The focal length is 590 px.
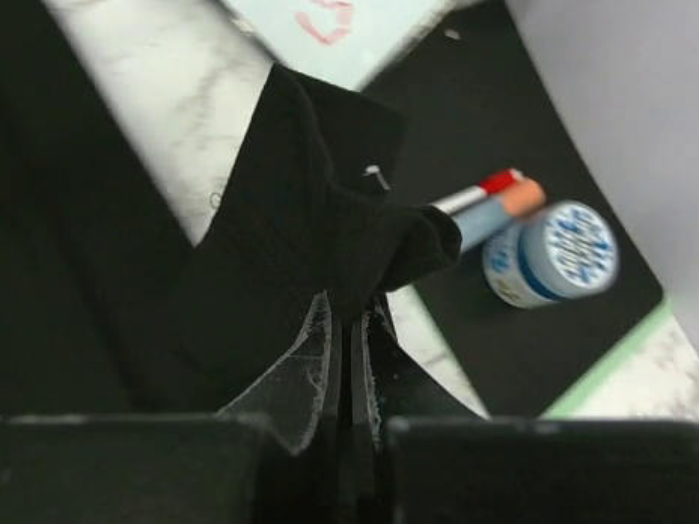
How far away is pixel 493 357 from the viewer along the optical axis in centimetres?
43.7

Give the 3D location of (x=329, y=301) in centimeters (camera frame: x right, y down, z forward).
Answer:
(-0.5, 0.9, 13.9)

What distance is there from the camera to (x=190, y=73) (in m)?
0.40

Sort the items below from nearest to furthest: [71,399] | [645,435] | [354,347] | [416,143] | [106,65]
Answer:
[645,435], [354,347], [71,399], [106,65], [416,143]

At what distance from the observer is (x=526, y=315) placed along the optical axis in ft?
1.50

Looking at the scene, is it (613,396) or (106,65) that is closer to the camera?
(106,65)

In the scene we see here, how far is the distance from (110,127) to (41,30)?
0.08m

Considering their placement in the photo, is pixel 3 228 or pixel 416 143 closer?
pixel 3 228

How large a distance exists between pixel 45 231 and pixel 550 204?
377 mm

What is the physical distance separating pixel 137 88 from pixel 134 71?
0.041 ft

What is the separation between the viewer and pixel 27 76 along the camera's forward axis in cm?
35.5

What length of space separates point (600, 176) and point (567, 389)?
0.633 ft

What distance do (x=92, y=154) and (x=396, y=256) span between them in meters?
0.29

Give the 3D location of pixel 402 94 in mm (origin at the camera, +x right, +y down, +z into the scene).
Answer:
(42, -131, 453)

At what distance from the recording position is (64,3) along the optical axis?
379 millimetres

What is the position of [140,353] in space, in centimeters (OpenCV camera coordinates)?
(-11.9, 5.2, 34.1)

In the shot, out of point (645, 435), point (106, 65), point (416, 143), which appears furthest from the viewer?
point (416, 143)

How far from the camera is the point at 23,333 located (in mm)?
321

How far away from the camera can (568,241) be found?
0.40 meters

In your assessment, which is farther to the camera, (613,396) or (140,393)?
(613,396)

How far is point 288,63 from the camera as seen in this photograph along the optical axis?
1.319 feet

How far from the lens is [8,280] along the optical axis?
0.32 metres

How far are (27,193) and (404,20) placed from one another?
10.21 inches
